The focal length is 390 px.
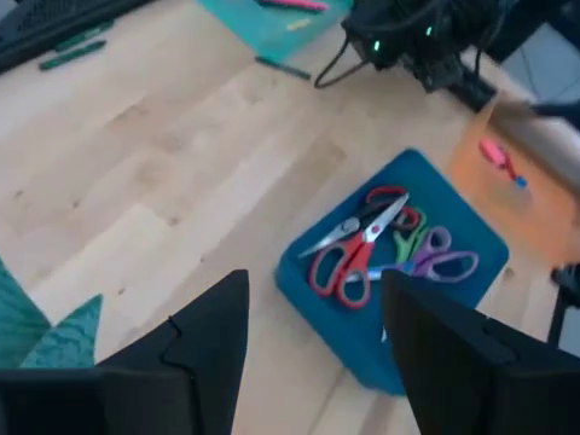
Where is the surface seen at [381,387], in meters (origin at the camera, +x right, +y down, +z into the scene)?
(0.094, 0.176, 0.404)

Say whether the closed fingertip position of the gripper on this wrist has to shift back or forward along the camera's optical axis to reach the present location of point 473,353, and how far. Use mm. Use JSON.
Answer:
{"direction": "back", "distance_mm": 45}

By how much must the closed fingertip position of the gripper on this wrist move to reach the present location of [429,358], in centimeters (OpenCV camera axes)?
(2.1, 0.8, -3.0)

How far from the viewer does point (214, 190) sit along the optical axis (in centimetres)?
45.8

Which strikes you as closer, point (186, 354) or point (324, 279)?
point (186, 354)

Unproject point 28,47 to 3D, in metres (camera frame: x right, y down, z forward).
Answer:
(-0.294, -0.190, 0.429)

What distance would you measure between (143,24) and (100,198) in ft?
0.885

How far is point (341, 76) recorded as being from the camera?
62.8 cm

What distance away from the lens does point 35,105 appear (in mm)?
417

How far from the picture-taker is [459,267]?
0.521 metres

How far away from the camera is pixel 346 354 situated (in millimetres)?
411

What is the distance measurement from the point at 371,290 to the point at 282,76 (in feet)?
1.095

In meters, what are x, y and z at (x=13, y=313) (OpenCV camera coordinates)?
(-0.134, 0.046, 0.184)

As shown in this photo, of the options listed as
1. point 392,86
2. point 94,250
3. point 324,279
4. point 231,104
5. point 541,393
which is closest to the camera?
point 541,393

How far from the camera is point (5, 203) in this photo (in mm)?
365

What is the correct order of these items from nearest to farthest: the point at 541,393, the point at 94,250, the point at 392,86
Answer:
the point at 541,393 → the point at 94,250 → the point at 392,86

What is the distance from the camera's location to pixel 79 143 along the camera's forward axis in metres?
0.418

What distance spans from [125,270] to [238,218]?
13.7cm

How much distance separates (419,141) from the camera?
24.96 inches

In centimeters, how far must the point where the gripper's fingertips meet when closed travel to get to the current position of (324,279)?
35.1

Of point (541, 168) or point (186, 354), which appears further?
point (541, 168)

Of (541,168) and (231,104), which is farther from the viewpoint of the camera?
(541,168)

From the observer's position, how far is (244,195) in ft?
1.547

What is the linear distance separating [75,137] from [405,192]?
1.344ft

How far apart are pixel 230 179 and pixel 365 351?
0.246 m

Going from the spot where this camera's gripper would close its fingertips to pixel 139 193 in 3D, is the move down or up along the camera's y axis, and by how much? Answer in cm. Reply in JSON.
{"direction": "up", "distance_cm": 4.6}

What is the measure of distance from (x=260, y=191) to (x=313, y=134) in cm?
13.1
